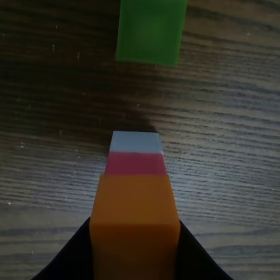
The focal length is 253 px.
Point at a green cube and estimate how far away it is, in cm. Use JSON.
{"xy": [151, 28], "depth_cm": 10.1}
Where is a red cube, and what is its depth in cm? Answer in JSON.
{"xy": [135, 164], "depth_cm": 10.7}
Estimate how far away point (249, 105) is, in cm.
13.9
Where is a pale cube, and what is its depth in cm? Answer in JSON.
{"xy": [136, 143], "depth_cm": 12.7}
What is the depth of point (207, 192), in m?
0.16
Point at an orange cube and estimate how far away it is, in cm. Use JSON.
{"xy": [135, 226], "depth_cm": 7.6}
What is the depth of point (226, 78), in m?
0.13
